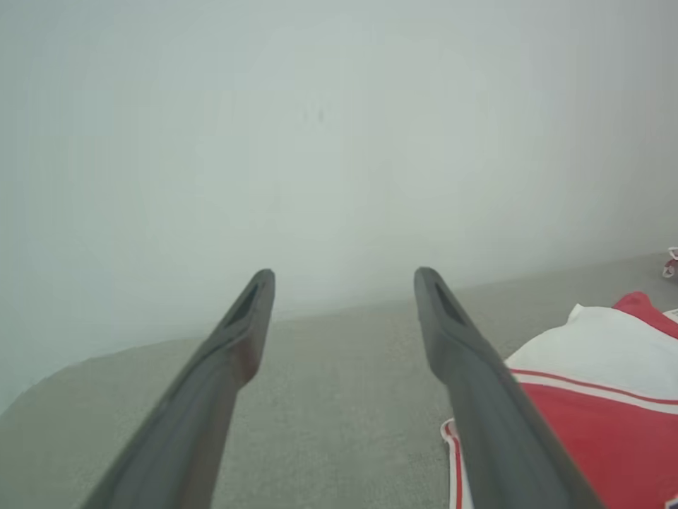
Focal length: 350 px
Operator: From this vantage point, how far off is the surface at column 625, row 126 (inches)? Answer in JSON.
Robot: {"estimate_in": 24}
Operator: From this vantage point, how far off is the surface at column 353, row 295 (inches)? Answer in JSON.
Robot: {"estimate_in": 25}
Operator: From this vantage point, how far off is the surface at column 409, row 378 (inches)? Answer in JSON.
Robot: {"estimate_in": 13}
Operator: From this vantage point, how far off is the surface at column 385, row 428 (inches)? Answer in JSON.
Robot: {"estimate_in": 11}
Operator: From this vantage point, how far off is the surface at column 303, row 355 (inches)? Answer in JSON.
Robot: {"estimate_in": 15}
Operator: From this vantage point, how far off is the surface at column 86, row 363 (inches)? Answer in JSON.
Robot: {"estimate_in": 18}
